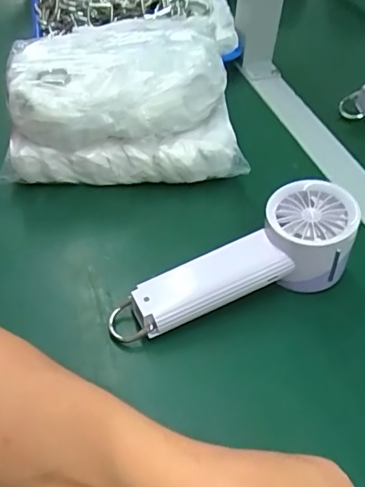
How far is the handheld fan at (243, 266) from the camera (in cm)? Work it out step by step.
Edges: (122, 344), (347, 191)
Real span ≈ 20.6 cm
Span in the image = √((347 - 122)² + (344 - 191)²) = 272 px
Focal length ≈ 480 px
Depth = focal length · real span / span in the image = 480 · 20.6 / 272 = 36.4 cm
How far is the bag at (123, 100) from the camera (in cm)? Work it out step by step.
Edges: (0, 175), (249, 164)
Real span ≈ 25.6 cm
Span in the image = √((249 - 0)² + (175 - 164)²) = 249 px
Depth = focal length · real span / span in the image = 480 · 25.6 / 249 = 49.3 cm
